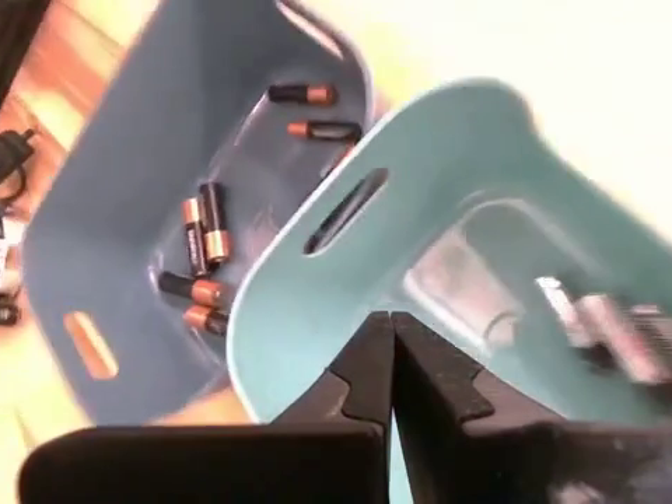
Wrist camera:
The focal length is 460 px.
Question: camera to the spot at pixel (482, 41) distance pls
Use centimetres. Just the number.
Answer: 22.2

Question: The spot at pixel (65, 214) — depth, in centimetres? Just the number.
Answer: 25.0

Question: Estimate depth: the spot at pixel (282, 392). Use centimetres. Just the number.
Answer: 17.6

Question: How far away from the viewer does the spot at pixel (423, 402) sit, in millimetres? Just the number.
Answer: 74

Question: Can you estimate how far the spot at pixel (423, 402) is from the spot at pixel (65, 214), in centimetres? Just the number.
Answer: 24.3

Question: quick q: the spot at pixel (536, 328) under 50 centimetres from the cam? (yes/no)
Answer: yes

